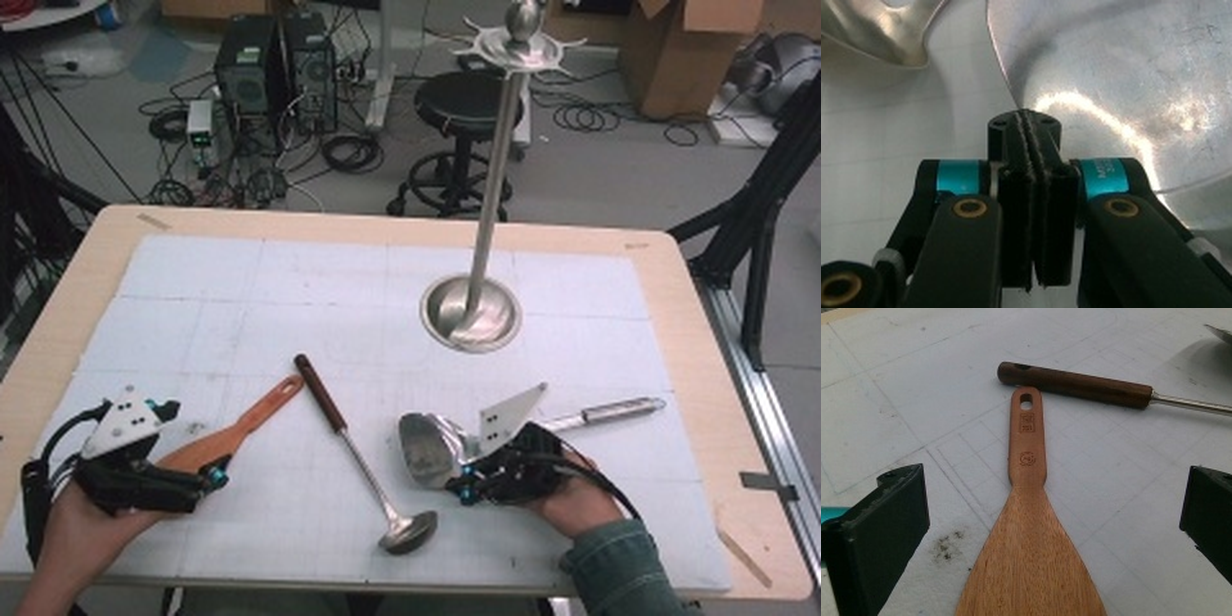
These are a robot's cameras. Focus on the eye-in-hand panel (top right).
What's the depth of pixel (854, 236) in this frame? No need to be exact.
12 centimeters

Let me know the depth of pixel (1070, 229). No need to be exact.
8 centimeters

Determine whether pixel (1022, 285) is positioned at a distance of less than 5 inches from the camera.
yes

